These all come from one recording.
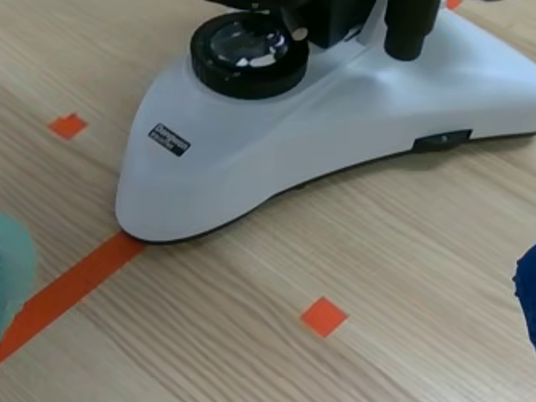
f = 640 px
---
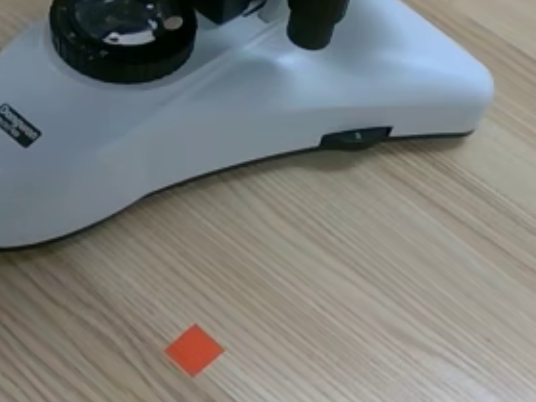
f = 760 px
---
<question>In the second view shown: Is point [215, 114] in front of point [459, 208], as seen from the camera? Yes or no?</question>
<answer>yes</answer>
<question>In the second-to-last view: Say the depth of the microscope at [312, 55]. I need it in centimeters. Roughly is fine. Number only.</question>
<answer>36</answer>
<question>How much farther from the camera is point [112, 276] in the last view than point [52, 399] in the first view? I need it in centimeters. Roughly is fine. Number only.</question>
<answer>5</answer>
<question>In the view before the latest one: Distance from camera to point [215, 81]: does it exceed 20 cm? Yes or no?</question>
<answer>yes</answer>
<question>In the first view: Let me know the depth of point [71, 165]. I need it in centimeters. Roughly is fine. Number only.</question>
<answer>41</answer>
